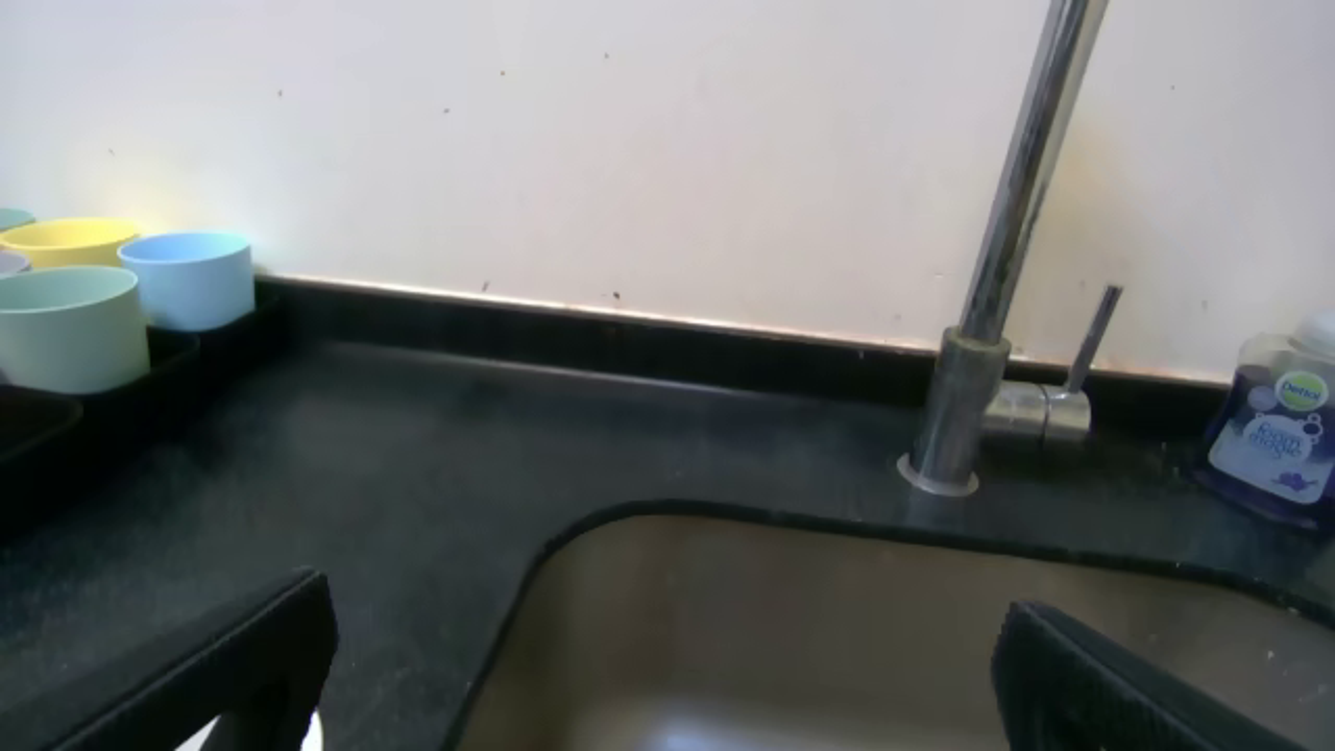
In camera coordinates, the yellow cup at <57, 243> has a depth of 477 mm.
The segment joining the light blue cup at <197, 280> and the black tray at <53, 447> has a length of 152 mm.
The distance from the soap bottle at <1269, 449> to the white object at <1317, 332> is 71 mm.
